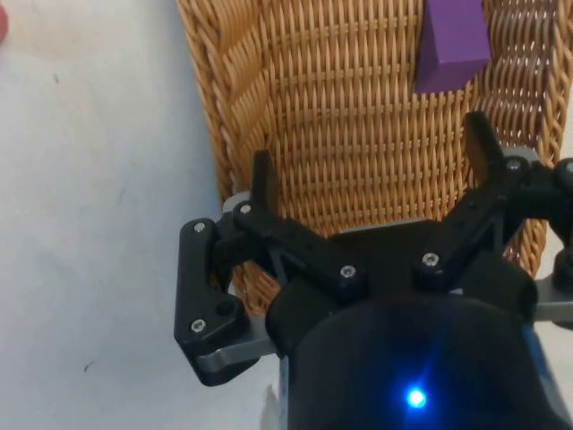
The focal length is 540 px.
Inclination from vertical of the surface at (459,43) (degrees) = 51 deg
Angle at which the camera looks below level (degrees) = 57 deg
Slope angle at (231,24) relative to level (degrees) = 71 deg
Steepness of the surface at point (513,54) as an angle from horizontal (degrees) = 69 deg
